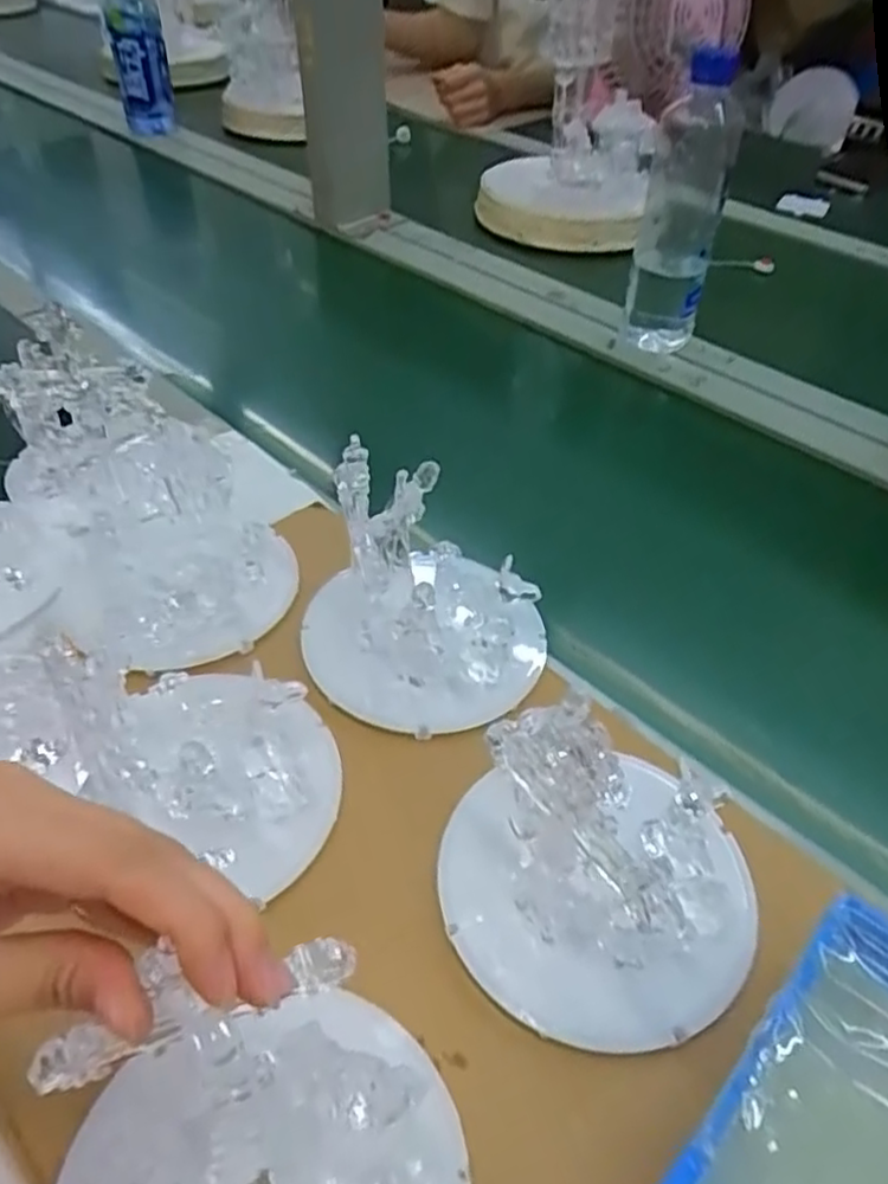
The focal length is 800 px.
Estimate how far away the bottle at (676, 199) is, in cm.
64.7
